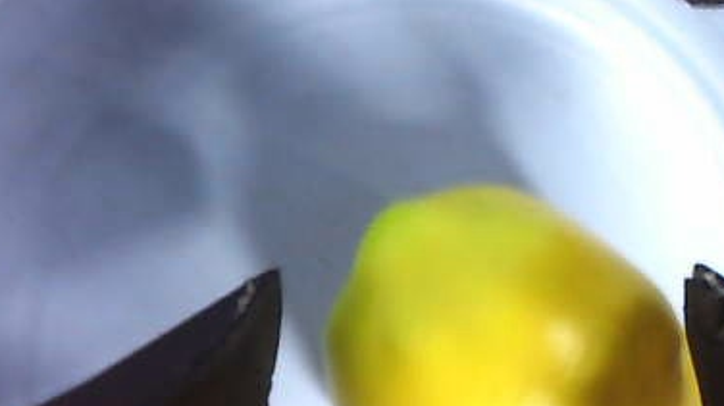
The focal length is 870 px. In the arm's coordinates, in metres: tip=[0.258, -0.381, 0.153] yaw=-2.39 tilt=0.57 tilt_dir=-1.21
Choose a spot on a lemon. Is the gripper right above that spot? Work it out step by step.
Lemon: at (520, 378)
Spot straight below the gripper: (485, 297)
Offset right in the picture ≈ 0.003 m
Offset up in the picture ≈ -0.011 m
Picture right, in the arm's axes = (cos(yaw), sin(yaw)) = (cos(-2.39), sin(-2.39)) = (-0.731, -0.683)
Picture up, in the arm's axes = (-sin(yaw), cos(yaw)) = (0.683, -0.731)
Move = offset right × picture right + offset up × picture up = 0.003 × (-0.731, -0.683) + (-0.011) × (0.683, -0.731) = (-0.010, 0.006) m
New position = tip + move = (0.258, -0.381) + (-0.010, 0.006) = (0.248, -0.375) m
Length of the move = √((-0.010)² + 0.006²) = 0.012 m
Lined up (within 0.02 m)? 0.012 < 0.02, so yes
